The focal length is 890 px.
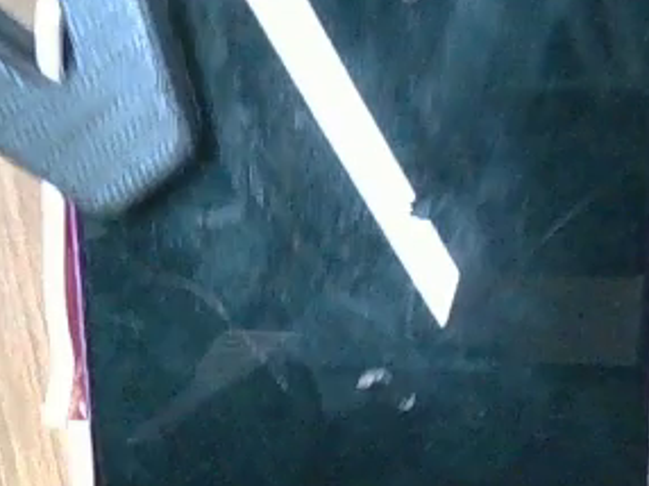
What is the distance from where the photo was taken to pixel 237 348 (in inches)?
4.27

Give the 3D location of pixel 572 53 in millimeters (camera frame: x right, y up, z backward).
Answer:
(27, 20, -97)

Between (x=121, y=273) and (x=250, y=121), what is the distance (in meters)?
0.03

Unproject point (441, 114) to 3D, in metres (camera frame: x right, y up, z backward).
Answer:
(0.013, 0.014, -0.101)

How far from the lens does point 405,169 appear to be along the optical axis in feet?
0.34

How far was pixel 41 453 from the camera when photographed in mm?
353

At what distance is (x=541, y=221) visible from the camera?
99mm

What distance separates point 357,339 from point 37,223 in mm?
330

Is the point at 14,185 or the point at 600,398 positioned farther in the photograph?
the point at 14,185

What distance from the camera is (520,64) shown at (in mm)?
98

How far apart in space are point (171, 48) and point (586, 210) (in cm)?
5.0

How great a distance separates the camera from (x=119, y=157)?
0.10m

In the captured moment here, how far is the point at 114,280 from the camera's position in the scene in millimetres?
111

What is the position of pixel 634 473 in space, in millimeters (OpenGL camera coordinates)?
(36, -26, -98)

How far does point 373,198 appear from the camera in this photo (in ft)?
0.34

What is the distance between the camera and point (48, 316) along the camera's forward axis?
0.39 meters

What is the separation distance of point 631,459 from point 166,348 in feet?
0.19

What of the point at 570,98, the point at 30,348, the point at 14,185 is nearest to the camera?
the point at 570,98

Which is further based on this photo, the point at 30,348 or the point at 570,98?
the point at 30,348

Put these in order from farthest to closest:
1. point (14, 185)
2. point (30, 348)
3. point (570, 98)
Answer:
point (14, 185) > point (30, 348) > point (570, 98)

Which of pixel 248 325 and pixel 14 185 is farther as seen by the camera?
pixel 14 185

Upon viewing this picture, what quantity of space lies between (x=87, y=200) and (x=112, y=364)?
0.02m
